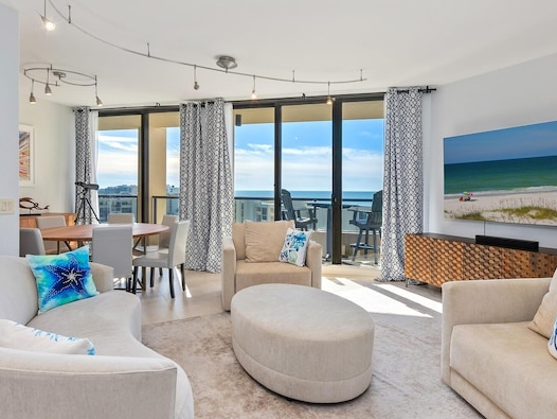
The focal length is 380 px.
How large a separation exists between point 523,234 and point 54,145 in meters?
6.66

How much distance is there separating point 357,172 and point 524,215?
2.17 m

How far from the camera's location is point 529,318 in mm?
2130

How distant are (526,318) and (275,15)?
262 cm

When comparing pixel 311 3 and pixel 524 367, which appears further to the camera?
pixel 311 3

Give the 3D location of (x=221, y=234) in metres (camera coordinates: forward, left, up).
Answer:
(5.53, 0.81, -0.36)

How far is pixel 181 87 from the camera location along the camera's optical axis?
16.1 feet

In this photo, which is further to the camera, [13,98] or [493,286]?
[13,98]

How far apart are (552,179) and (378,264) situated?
2.42 metres

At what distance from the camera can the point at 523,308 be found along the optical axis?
6.98 feet

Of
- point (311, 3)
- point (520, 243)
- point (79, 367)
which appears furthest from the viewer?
point (520, 243)

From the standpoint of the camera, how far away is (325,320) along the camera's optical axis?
2.19 metres

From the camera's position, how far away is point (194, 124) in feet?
18.4

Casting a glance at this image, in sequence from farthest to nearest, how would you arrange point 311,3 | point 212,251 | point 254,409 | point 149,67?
point 212,251 → point 149,67 → point 311,3 → point 254,409

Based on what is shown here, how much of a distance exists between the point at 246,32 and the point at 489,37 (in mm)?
2069

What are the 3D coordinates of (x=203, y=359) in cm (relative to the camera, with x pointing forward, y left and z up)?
(264, 51, -102)

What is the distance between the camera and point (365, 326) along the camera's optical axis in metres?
2.16

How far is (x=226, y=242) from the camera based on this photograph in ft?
12.9

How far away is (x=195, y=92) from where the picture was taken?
17.1ft

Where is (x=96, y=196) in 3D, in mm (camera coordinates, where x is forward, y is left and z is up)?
(6445, 3014, 216)

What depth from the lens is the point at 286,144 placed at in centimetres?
555

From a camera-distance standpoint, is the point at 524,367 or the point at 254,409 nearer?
the point at 524,367

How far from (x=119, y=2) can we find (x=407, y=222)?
3827 mm
